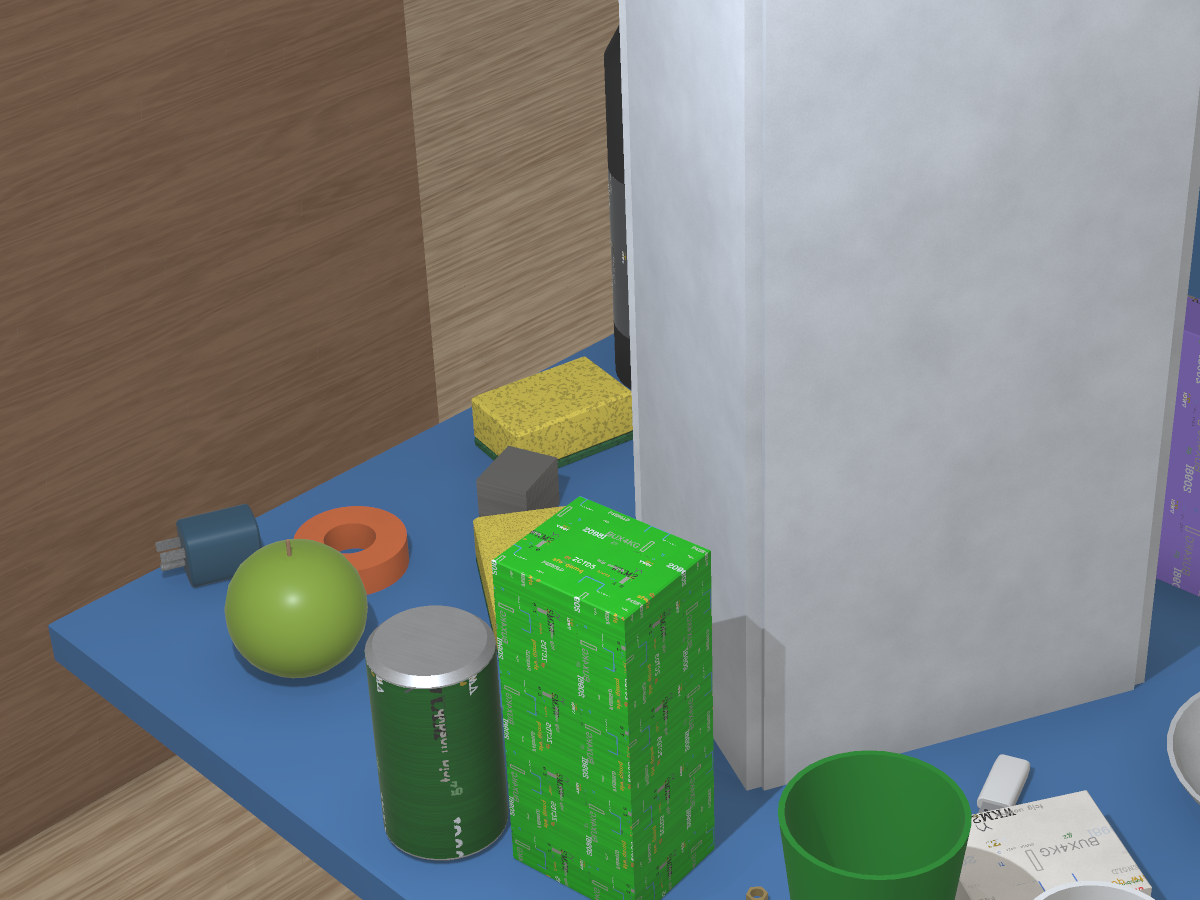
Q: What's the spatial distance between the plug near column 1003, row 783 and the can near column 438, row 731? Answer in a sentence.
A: Going straight from the plug near column 1003, row 783 to the can near column 438, row 731 covers 1 ft.
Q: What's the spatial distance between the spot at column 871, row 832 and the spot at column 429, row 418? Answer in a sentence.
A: Going straight from the spot at column 871, row 832 to the spot at column 429, row 418 covers 6 ft.
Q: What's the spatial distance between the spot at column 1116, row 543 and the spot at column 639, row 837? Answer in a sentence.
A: Going straight from the spot at column 1116, row 543 to the spot at column 639, row 837 covers 1 ft.
